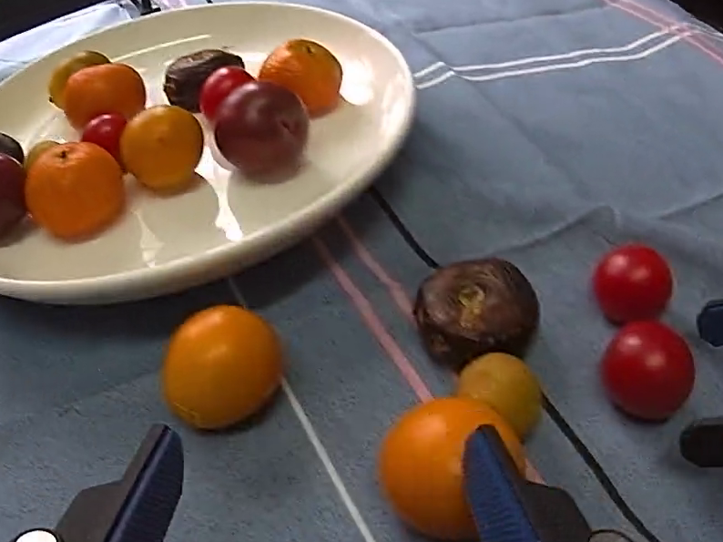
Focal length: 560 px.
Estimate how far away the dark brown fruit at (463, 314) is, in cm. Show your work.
Real span ≈ 4.1 cm
Endpoints: (416, 325), (538, 298)
Span in pixels = √((538 − 416)² + (325 − 298)²) = 125 px
Depth = focal length × real span ÷ span in pixels = 560 × 4.1 ÷ 125 = 18.4 cm
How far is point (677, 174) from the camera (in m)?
0.243
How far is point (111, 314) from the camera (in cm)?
20.7
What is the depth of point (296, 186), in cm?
23.9
